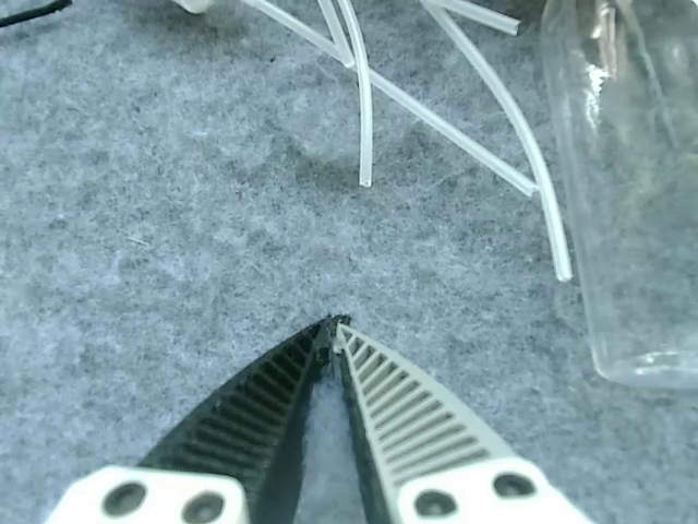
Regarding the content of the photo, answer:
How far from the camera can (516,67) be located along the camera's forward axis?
12.9cm

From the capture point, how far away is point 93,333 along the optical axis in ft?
0.463

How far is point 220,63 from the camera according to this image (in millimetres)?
140

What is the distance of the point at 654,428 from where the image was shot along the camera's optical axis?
0.120 meters

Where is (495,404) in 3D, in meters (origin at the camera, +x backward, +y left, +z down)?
(-0.125, -0.037, 0.036)

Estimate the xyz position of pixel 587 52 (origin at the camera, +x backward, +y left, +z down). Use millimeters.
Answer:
(-127, -61, -53)

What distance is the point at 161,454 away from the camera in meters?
0.085

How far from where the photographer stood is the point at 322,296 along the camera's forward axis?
13.3 centimetres

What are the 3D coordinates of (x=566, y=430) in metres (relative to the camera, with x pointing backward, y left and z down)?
(-0.123, -0.054, 0.042)

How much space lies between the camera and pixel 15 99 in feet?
0.486

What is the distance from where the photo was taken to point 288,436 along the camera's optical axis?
96 millimetres

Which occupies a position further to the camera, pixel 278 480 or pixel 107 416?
pixel 107 416

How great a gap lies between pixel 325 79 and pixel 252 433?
0.305 ft

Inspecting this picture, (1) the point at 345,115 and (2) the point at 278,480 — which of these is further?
(1) the point at 345,115

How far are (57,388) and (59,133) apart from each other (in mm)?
74

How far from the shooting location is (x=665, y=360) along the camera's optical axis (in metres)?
0.120

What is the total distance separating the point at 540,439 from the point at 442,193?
6.7 centimetres

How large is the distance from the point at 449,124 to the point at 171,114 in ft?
0.256

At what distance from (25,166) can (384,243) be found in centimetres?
10.9

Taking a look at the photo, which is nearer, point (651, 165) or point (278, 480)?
point (278, 480)

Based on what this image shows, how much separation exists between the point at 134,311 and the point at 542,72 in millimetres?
128
